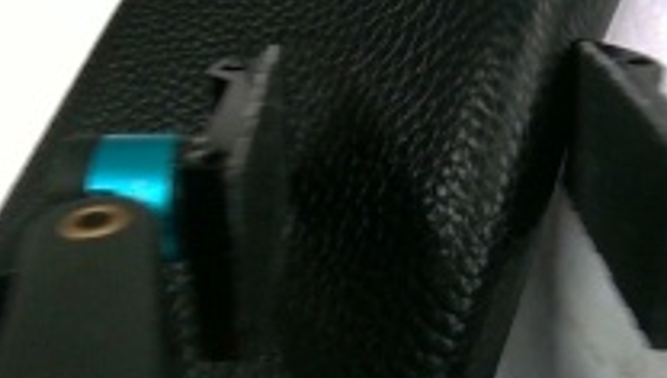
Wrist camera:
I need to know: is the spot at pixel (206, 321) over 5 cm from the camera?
Yes.

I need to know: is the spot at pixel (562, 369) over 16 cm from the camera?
No.

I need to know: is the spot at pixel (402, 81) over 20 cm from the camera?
No.

